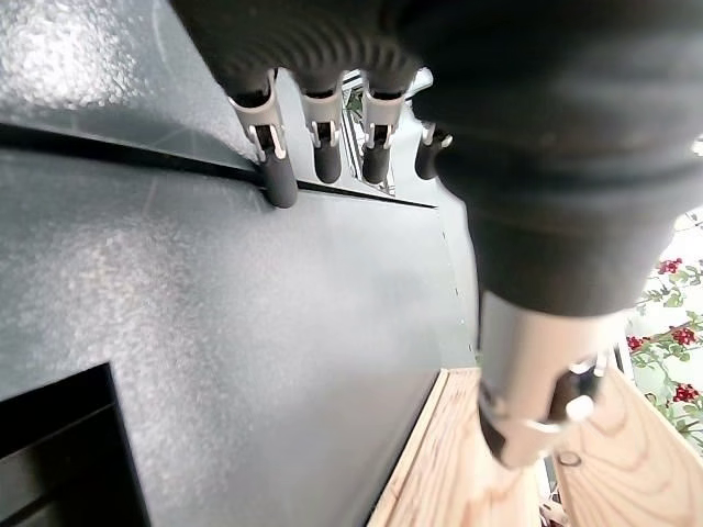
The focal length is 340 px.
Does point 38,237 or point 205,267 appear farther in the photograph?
point 205,267

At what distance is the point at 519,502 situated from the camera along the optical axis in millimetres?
194

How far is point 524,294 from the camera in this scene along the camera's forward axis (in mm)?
61

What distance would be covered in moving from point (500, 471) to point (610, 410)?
0.365ft

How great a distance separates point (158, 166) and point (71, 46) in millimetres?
33

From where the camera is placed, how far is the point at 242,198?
5.53 inches

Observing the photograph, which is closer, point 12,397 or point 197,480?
point 12,397

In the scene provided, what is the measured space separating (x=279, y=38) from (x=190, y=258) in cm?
7.0

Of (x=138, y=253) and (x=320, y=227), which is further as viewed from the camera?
(x=320, y=227)

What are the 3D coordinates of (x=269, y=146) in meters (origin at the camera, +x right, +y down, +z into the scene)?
(-0.034, -0.052, 0.131)

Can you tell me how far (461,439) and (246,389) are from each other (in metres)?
0.192

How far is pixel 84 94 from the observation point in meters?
0.086

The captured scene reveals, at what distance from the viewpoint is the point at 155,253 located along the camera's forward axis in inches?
3.97

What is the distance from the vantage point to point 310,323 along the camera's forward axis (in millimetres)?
171

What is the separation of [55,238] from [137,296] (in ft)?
0.074

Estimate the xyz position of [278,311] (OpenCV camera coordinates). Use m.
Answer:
(-0.035, 0.012, 0.149)

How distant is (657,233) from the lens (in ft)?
0.170

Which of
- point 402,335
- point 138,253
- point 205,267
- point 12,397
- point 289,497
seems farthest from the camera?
point 402,335

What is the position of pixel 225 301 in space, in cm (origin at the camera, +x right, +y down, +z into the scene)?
(-4.7, 0.6, 12.2)

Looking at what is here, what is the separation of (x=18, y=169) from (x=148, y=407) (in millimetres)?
63

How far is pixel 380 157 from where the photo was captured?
0.158 metres

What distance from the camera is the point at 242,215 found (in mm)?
138

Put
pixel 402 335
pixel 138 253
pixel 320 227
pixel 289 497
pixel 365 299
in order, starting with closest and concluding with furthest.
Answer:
pixel 138 253, pixel 289 497, pixel 320 227, pixel 365 299, pixel 402 335
